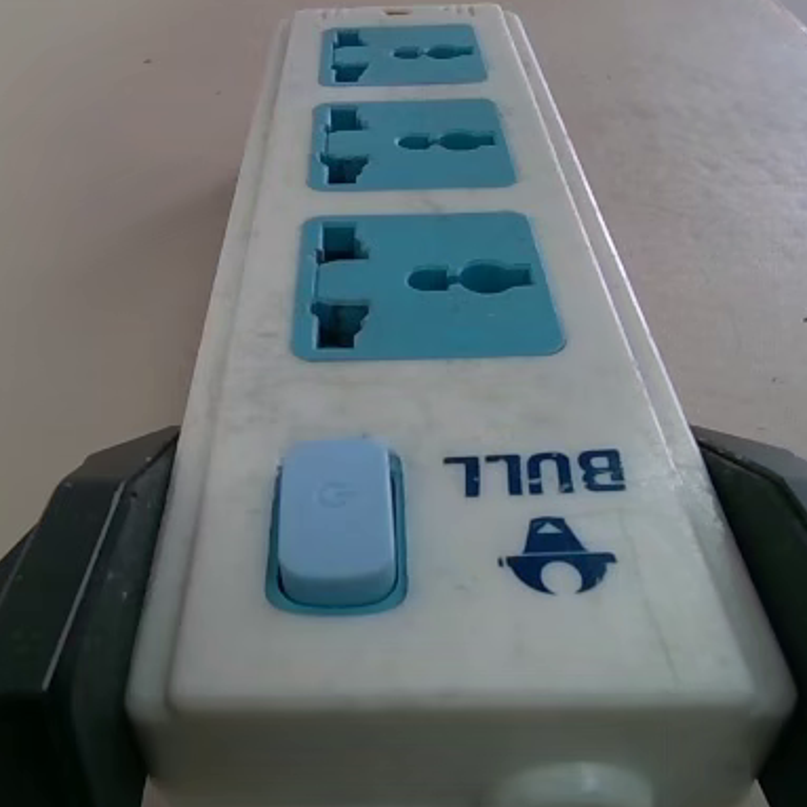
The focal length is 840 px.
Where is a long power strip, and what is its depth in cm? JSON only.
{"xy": [456, 616], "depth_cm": 7.1}
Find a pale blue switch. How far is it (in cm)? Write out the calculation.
Position in the image: (333, 506)
Edge pixels: (279, 523), (395, 523)
Apparent size = 395 - 279 = 116 px
Physical size ~ 1.0 cm
Distance from the camera = focal length * physical size / apparent size = 840 * 1.0 / 116 = 7.2 cm
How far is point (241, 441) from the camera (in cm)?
8.7
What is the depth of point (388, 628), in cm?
7.0
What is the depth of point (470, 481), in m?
0.081
